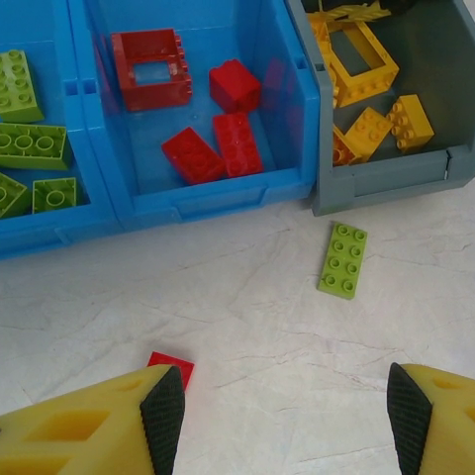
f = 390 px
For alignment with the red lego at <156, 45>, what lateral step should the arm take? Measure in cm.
Left: 12.1cm
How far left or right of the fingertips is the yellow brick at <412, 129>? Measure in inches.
Right: 4.9in
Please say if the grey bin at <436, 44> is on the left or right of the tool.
Right
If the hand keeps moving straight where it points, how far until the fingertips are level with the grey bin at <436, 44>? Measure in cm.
About 32.1cm
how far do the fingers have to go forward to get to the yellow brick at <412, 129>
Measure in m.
About 0.313m
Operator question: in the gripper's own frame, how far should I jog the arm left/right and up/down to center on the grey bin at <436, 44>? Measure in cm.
Right: 13.9cm; up: 7.8cm
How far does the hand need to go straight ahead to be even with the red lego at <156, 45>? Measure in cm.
About 34.8cm
